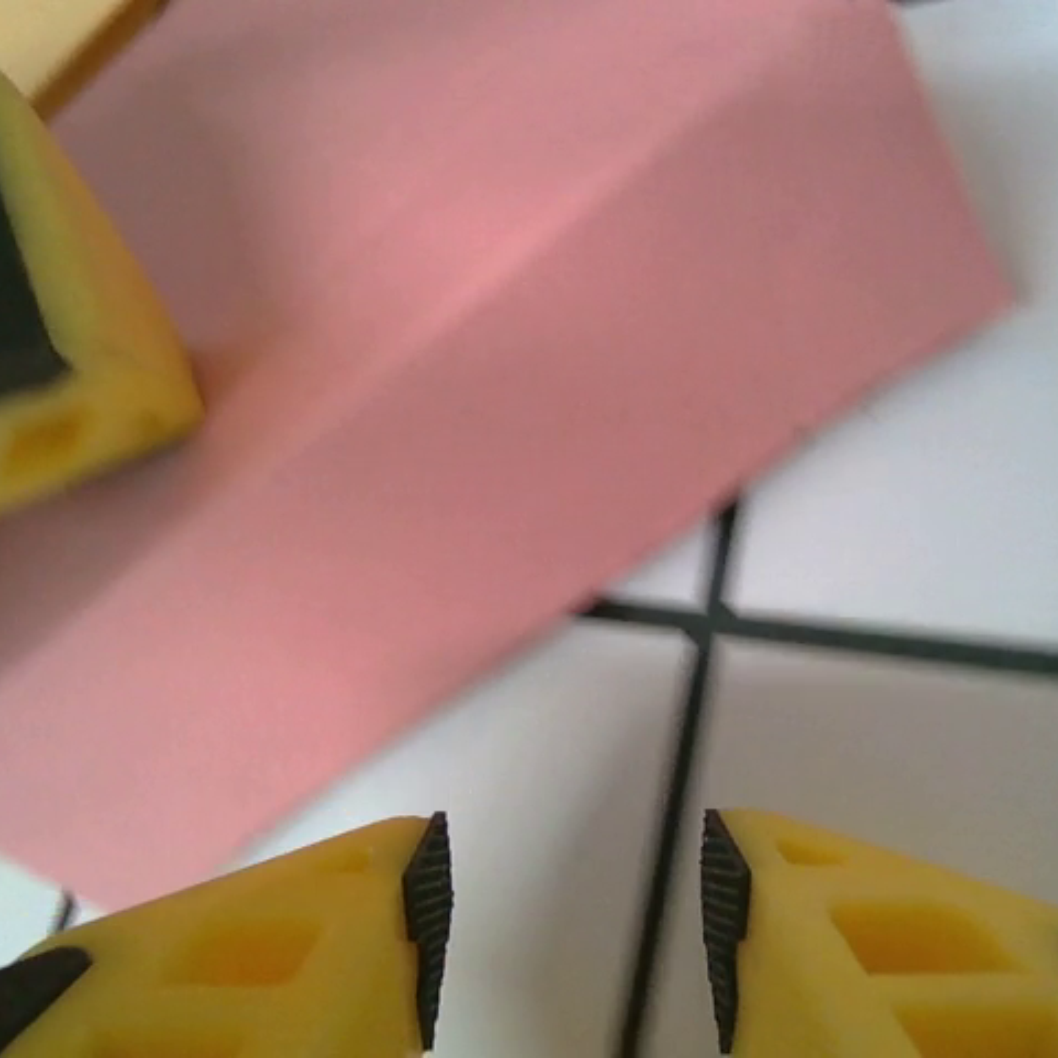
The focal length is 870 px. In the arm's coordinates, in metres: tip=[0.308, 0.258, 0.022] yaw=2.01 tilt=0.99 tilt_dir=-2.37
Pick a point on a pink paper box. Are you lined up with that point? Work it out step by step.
Pink paper box: at (516, 274)
Spot straight below the gripper: (626, 868)
Offset right in the image ≈ 0.010 m, ignoring height (the point only appears left of the landing spot because of the viewpoint)
Offset up in the image ≈ 0.052 m
Image right, in the arm's axes = (cos(yaw), sin(yaw)) = (cos(2.01), sin(2.01)) = (-0.425, 0.905)
Image up, in the arm's axes = (-sin(yaw), cos(yaw)) = (-0.905, -0.425)
Move = offset right × image right + offset up × image up = 0.010 × (-0.425, 0.905) + 0.052 × (-0.905, -0.425) = (-0.051, -0.013) m
New position = tip + move = (0.308, 0.258) + (-0.051, -0.013) = (0.257, 0.245) m
Length of the move = √((-0.051)² + (-0.013)²) = 0.053 m
Lined up (within 0.02 m)? 0.053 ≥ 0.02, so no
